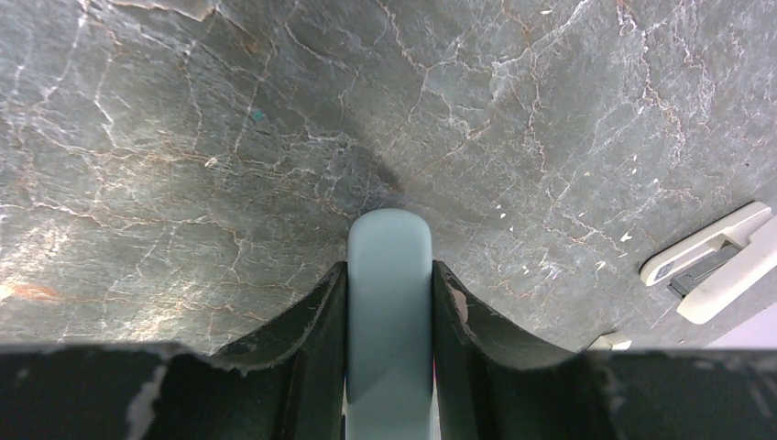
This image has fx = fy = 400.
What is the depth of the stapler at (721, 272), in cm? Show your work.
True span ~ 5.0 cm
Edges: (699, 231), (736, 298)
Span in pixels = sqrt((736 - 699)**2 + (298 - 231)**2) = 77 px
Distance = focal length * true span / span in pixels = 400 * 5.0 / 77 = 26.0 cm
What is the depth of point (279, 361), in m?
0.06
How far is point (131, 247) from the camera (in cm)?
11.5
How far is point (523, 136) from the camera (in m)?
0.15
